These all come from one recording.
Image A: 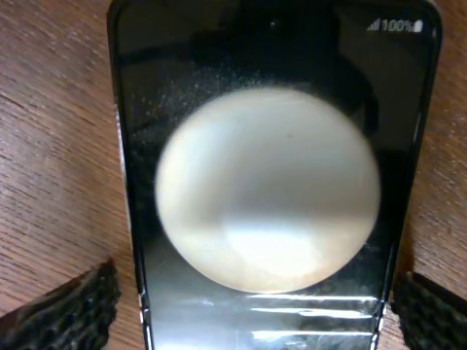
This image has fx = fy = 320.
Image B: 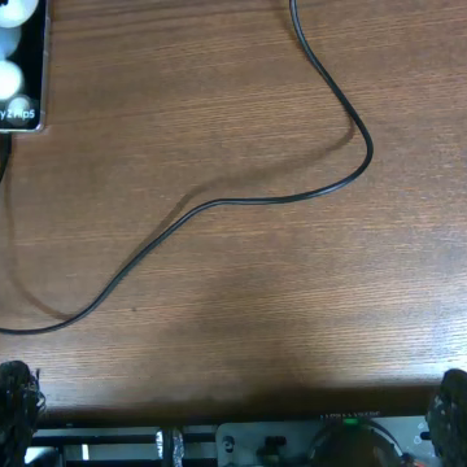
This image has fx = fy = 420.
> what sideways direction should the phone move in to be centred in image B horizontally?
Right
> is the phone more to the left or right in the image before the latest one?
Right
